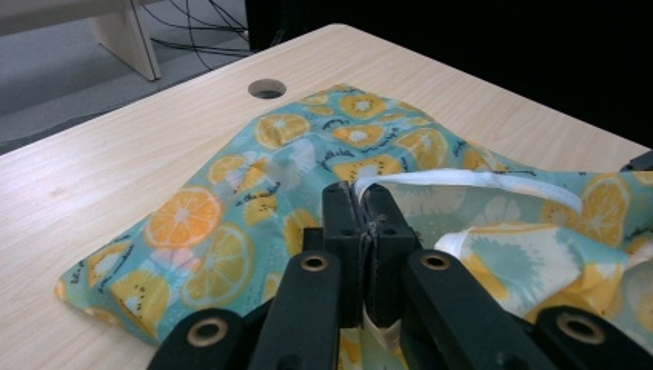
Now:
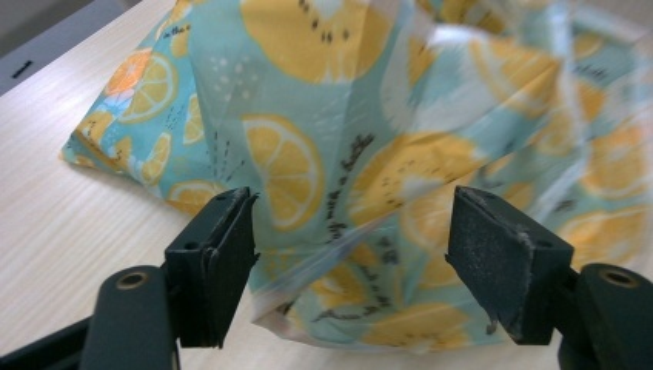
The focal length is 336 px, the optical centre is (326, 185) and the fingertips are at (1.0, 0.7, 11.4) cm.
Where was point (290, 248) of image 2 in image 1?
out of view
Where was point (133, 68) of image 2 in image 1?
[184, 214]
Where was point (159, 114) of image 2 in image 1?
[237, 297]
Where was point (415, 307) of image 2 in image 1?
out of view
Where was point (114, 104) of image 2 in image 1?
[168, 266]
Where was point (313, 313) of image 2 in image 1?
out of view
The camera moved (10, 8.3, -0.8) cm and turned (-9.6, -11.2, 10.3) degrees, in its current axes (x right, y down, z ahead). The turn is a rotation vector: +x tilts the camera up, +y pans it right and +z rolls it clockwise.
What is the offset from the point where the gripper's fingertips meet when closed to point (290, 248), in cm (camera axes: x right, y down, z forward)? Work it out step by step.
Same point in image 1: out of view, so can't triangulate
Depth ≈ 10.4 cm
Right of the camera = (x − centre x) × depth ÷ focal length = (290 − 326) × 10.4 ÷ 336 = -1.1 cm
Down from the camera = (y − centre y) × depth ÷ focal length = (248 − 185) × 10.4 ÷ 336 = 2.0 cm
From the fingertips = (right, down, depth) − fingertips = (-1.1, 2.0, 10.4) − (1.0, 0.7, 11.4) = (-2.1, 1.3, -1.0) cm
Between the fingers? maybe
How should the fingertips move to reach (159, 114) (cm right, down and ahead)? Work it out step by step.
Same point in image 1: (237, 297)
Lens distortion: small
Corrected for the turn = (237, 297) rotated by (9.6, 11.2, -10.3) degrees = (322, 243)
Shift in x = 322 − 159 = 163 px
Pixels from centre = 322 − 326 = -4 px
Depth = (focal length × move right − pixels from centre × move ahead) ÷ shift = (336 × 10 − (-4) × (-0.8)) ÷ 163 = (3360 − 3.2) ÷ 163 = 3356.8 ÷ 163 = 20.6 cm
Right of the camera ≈ -10.4 cm
Down from the camera ≈ -4.4 cm
From the fingertips = (right, down, depth) − fingertips = (-10.4, -4.4, 20.6) − (1.0, 0.7, 11.4) = (-11.4, -5.1, 9.2) cm
Between the fingers? no
